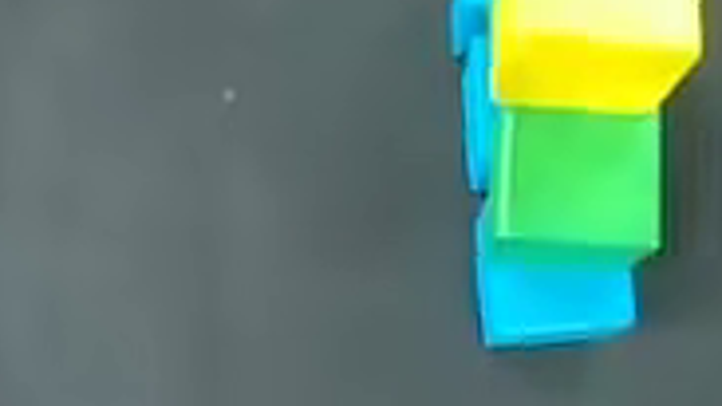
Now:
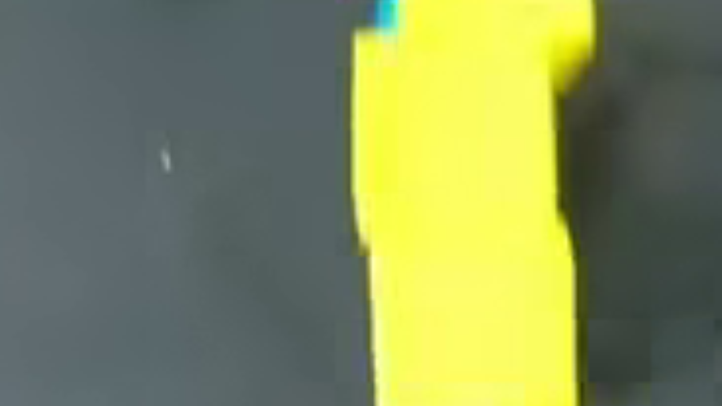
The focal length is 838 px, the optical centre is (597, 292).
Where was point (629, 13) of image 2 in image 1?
out of view
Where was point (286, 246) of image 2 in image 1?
[354, 194]
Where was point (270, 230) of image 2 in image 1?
[336, 179]
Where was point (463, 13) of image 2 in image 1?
out of view
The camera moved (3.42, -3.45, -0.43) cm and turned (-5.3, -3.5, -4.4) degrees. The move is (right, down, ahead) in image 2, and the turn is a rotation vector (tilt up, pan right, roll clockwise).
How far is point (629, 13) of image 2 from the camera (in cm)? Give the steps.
Same point in image 1: out of view, so can't triangulate
Estimated depth: about 21.6 cm
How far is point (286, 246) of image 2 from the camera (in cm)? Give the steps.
Same point in image 1: (354, 194)
Lens distortion: too large to triangulate
Estimated depth: about 20.1 cm
